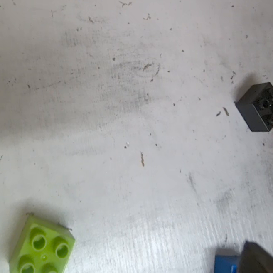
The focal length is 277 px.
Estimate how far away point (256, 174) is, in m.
0.266
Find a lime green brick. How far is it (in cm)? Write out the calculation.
Position in the image: (43, 253)
Endpoints: (16, 244), (67, 263)
Size in the image = √((67 - 16)² + (263 - 244)²) = 54 px
Actual size ≈ 3.5 cm
Depth = focal length · actual size / size in the image = 277 · 3.5 / 54 = 18.0 cm
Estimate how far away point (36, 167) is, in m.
0.197
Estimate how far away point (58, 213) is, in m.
0.199
